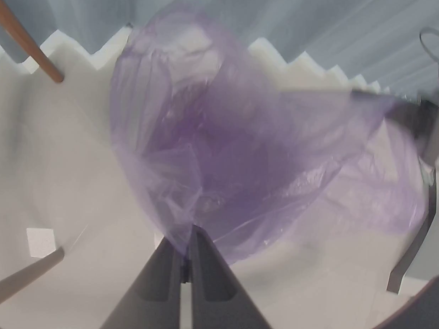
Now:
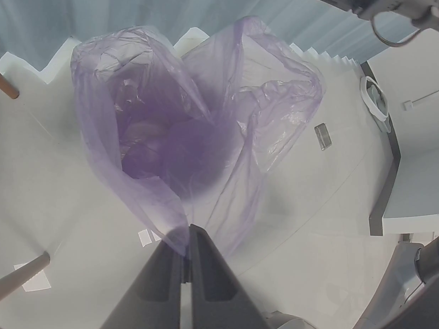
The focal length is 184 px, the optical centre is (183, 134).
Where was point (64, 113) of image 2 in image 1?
[109, 106]
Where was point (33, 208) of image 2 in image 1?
[57, 200]
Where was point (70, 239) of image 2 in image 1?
[89, 241]
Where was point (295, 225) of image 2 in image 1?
[320, 271]
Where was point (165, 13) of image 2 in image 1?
[238, 17]
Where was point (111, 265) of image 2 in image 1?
[126, 275]
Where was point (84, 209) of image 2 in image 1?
[110, 213]
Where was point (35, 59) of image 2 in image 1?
[88, 41]
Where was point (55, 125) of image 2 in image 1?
[97, 118]
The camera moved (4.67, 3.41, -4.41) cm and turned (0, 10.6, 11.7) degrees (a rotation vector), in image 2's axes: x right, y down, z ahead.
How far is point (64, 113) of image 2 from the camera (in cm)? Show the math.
In image 1: (109, 106)
Lens distortion: too large to triangulate
Estimated depth ≈ 41.8 cm
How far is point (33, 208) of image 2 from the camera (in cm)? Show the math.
In image 1: (57, 200)
Lens distortion: too large to triangulate
Estimated depth ≈ 33.5 cm
